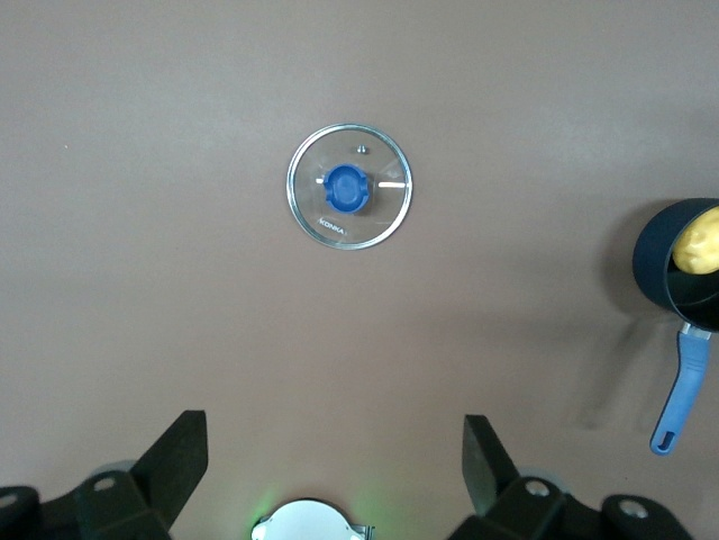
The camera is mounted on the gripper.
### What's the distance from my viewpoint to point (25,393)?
about 27 inches

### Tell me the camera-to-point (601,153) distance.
about 23 inches

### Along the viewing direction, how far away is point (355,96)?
about 23 inches

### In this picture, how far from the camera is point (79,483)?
about 29 inches

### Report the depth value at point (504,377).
about 26 inches

